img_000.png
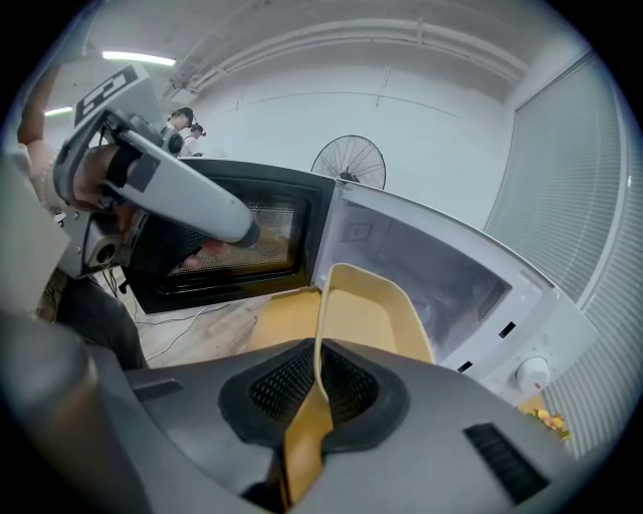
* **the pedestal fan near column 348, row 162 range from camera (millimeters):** 1357
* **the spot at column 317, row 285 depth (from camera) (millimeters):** 352
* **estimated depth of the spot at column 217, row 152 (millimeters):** 2296
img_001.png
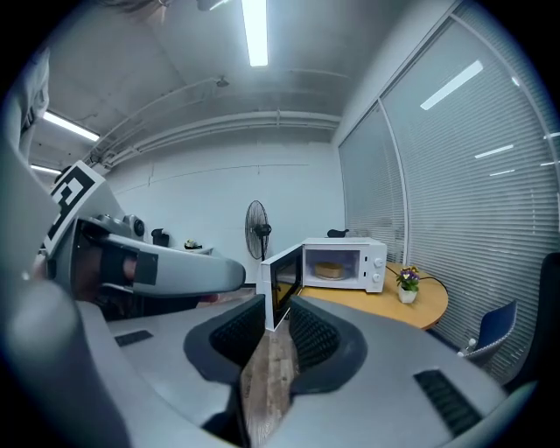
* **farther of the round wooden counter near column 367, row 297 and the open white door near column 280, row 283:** round wooden counter
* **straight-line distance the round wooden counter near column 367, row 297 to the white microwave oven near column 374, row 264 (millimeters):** 162
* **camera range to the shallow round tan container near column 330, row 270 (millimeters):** 680
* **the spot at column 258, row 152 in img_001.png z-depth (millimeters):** 2082
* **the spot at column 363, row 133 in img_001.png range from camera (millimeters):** 1231
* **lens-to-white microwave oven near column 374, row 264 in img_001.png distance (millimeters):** 522
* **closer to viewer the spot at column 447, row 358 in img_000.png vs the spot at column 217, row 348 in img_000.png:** spot at column 447, row 358 in img_000.png
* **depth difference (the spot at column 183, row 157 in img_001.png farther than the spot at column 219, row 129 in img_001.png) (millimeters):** 307
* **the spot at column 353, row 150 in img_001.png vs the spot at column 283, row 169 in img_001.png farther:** spot at column 283, row 169 in img_001.png
